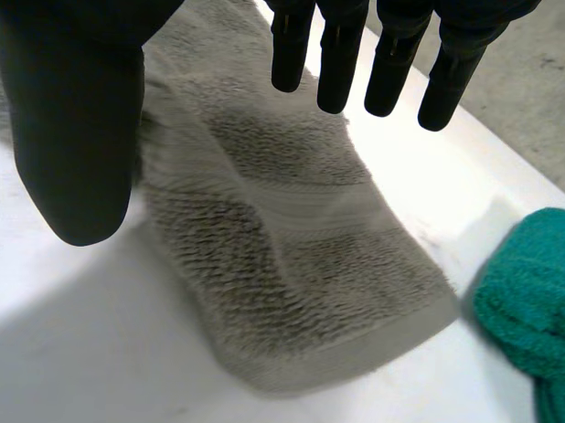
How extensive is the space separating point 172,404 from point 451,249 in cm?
21.8

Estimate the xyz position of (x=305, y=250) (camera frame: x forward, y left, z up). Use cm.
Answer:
(19.4, -1.2, -2.1)

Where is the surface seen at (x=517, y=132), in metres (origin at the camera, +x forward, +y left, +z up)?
(0.539, -0.353, 0.119)

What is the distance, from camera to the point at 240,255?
0.543 feet

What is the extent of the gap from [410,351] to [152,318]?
0.130 meters

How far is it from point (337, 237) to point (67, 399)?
14.9 centimetres

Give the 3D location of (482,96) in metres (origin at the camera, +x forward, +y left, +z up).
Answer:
(0.541, -0.301, 0.173)

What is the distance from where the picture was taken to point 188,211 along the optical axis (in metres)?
0.165

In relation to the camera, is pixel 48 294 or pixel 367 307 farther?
pixel 367 307

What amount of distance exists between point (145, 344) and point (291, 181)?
0.407ft

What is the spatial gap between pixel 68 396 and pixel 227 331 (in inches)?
2.23

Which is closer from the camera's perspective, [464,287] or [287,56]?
[287,56]

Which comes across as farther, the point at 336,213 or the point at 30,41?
the point at 336,213

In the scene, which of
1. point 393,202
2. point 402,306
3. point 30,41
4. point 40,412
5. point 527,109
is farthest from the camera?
point 527,109

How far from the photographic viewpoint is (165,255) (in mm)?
149

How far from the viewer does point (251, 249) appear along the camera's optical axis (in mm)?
170

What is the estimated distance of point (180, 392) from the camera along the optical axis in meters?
0.124

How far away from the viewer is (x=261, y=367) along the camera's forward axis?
0.470 feet

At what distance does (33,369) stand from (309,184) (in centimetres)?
16.2

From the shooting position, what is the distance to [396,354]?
179 millimetres

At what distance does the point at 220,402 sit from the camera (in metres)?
0.129

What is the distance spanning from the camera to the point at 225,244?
16.5 cm

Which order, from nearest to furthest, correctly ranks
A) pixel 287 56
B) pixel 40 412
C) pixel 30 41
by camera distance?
1. pixel 30 41
2. pixel 40 412
3. pixel 287 56
